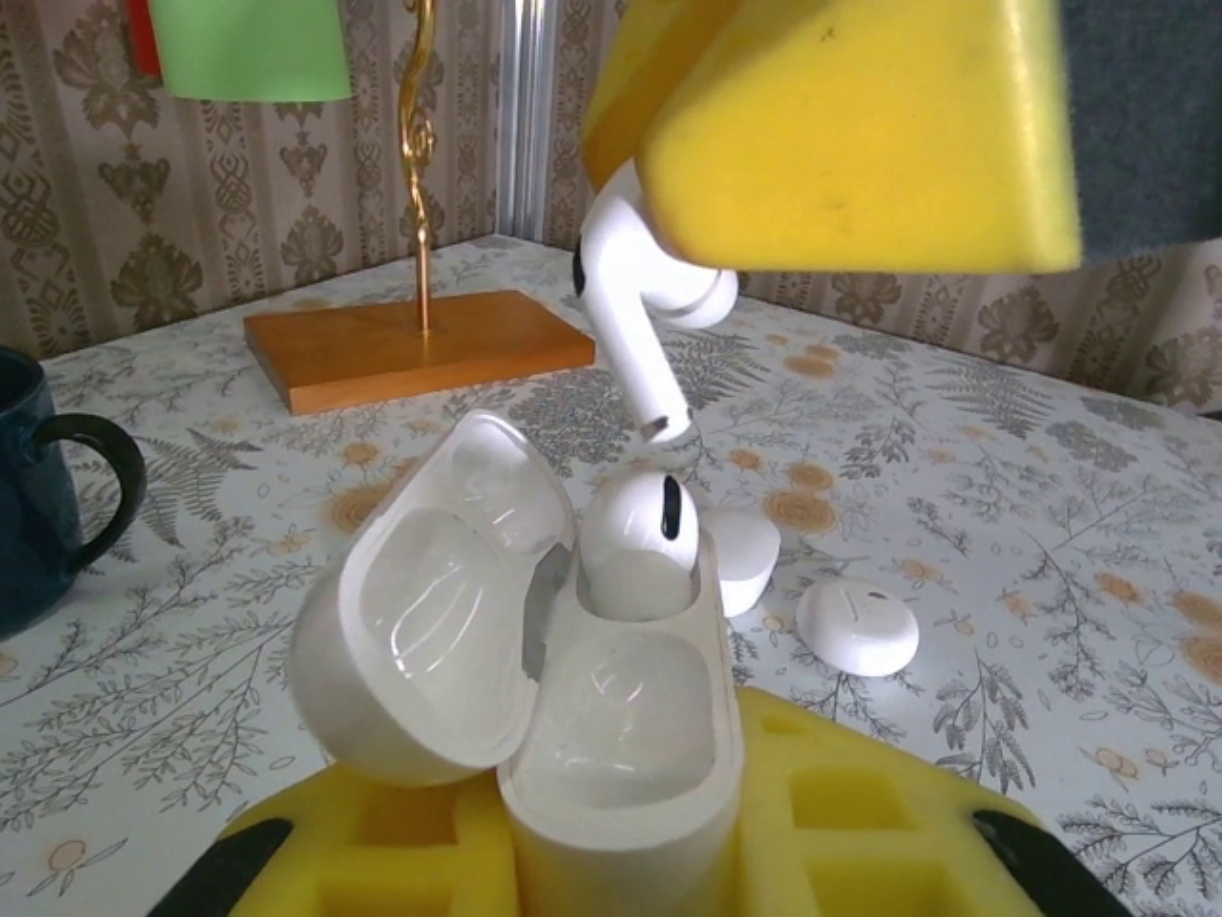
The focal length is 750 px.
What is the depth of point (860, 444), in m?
0.481
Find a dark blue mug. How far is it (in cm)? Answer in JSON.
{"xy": [44, 554], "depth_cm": 26.9}
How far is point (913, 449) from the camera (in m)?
0.484
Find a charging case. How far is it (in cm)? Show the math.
Pixel: (451, 658)
Opposite edges: (364, 522), (736, 818)
Size in the image = sqrt((736 - 364)^2 + (818 - 522)^2) = 475 px
Actual size: about 3.9 cm
Depth = focal length * actual size / size in the image = 750 * 3.9 / 475 = 6.2 cm
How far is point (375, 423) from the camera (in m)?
0.436
